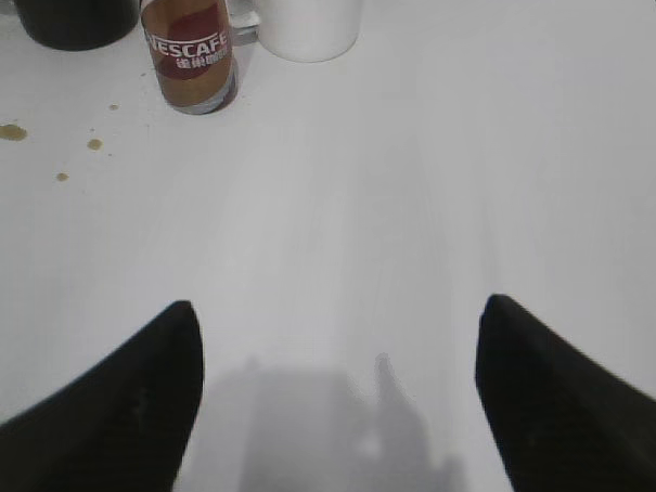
**Depth to the cup @ <305, 25>, please.
1) 397 millimeters
2) 729 millimeters
3) 1339 millimeters**
1

**how far do the fingers have to go forward to get to the bottle @ <184, 20>
1) 257 millimeters
2) 133 millimeters**
1

**how far to strafe and how far to raise or lower to aim at the cup @ <305, 25>
1) 23 millimeters to the left and 46 millimeters down
2) 23 millimeters to the right and 46 millimeters up
3) 23 millimeters to the right and 46 millimeters down
4) 23 millimeters to the left and 46 millimeters up**
4

**The bottle @ <184, 20>, left of the hand or right of it?
1) right
2) left**
2

